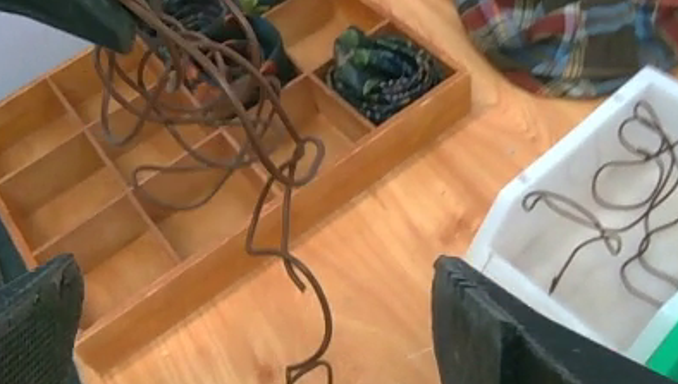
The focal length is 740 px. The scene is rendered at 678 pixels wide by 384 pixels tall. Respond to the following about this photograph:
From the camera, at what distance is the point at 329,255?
54.1 cm

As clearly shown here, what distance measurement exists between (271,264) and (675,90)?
0.29m

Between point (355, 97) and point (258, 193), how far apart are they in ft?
0.34

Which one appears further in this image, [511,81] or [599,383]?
[511,81]

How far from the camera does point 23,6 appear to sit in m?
0.17

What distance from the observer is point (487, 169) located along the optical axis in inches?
22.29

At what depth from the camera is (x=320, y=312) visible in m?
0.52

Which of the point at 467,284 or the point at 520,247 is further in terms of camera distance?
the point at 520,247

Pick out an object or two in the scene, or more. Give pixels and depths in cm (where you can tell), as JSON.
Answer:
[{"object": "thin dark-brown wiry cable", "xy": [253, 140]}, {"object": "wooden divided tray", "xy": [30, 131], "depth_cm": 63.9}]

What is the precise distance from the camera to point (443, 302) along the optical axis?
5.58 inches

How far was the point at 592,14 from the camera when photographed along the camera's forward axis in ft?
1.96

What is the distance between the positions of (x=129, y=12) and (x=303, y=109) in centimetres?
43.8

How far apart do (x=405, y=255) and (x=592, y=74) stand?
0.21 metres

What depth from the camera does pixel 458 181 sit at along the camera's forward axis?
1.846 ft

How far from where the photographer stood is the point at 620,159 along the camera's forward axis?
1.666 feet

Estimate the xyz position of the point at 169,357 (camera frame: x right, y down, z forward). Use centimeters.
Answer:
(-11.9, 11.5, 51.1)

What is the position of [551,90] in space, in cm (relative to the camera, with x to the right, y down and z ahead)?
(16.6, -8.0, 59.3)
